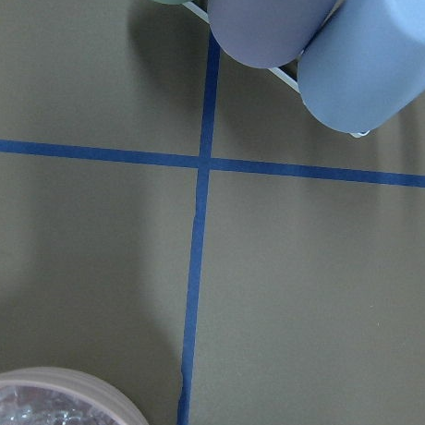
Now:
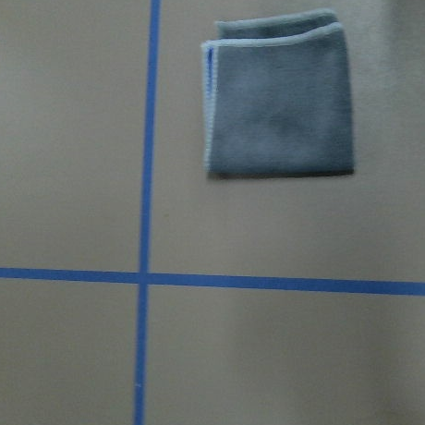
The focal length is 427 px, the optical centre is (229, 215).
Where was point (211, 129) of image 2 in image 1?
out of view
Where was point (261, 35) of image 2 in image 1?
out of view
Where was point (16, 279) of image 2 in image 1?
out of view
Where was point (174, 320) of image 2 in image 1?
out of view
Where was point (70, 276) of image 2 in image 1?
out of view
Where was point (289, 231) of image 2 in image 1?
out of view
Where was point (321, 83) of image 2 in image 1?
out of view
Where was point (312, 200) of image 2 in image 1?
out of view
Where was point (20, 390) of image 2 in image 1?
out of view
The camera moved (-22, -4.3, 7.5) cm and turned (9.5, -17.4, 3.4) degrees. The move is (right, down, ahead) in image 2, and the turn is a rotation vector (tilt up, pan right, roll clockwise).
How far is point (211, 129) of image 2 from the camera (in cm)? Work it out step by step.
Match in image 1: out of view, so can't triangulate
Depth by eye ≈ 36.9 cm
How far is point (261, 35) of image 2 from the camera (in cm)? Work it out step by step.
Match in image 1: out of view, so can't triangulate
Depth by eye ≈ 37.4 cm
